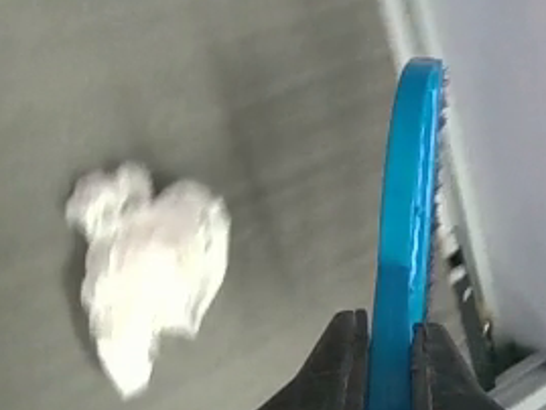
[request] Work out whether pixel (471, 228) or pixel (362, 370) is the more distant one.
a. pixel (471, 228)
b. pixel (362, 370)
[reply] a
[request] Depth reading at pixel (169, 216)?
a. 5.8 inches
b. 3.1 inches
c. 10.9 inches
[reply] c
[request] How far is pixel (244, 88) from pixel (362, 370)?
a. 38.1 inches
b. 17.4 inches
c. 8.0 inches
d. 3.7 inches
[reply] c
[request] Distance, pixel (228, 335) to pixel (13, 31)?
a. 5.1 inches
b. 10.7 inches
[reply] a
[request] I want to know how far pixel (13, 31) is from the camera.
a. 4.9 inches
b. 22.8 inches
c. 10.5 inches
d. 2.2 inches
[reply] c
